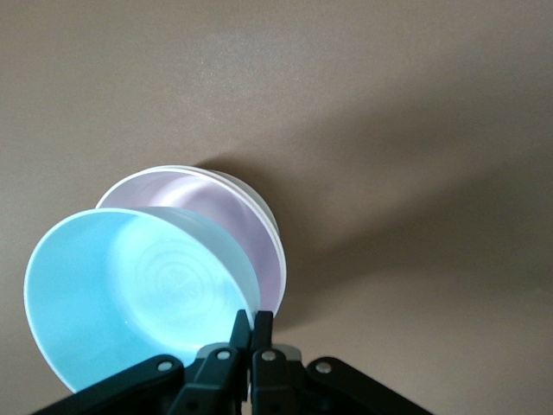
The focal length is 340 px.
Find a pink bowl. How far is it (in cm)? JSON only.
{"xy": [226, 209], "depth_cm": 22.3}
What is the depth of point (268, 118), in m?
0.207
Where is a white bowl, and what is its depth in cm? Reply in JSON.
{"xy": [250, 194], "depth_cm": 21.8}
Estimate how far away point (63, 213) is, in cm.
24.9
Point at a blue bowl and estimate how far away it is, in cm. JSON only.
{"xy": [137, 294], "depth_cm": 19.2}
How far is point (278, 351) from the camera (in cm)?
12.0
